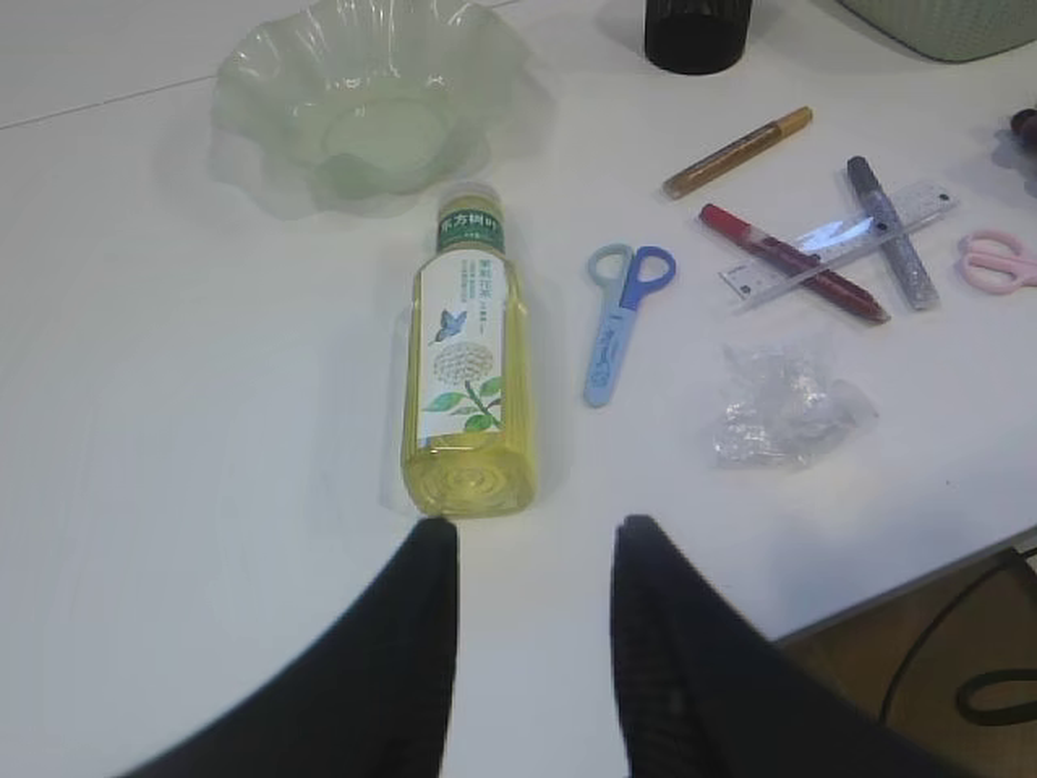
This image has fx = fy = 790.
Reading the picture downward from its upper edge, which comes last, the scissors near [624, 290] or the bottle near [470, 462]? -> The bottle.
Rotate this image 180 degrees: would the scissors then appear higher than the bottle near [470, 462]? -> No.
